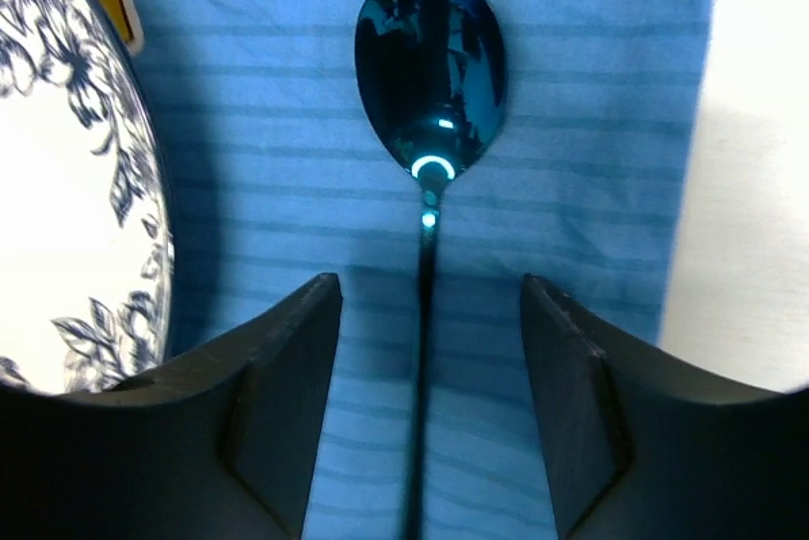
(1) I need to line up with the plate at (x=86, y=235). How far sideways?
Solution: left 4.4 in
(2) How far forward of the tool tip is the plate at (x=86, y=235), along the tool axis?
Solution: 0.9 in
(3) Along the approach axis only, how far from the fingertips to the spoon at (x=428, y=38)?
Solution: 1.1 in
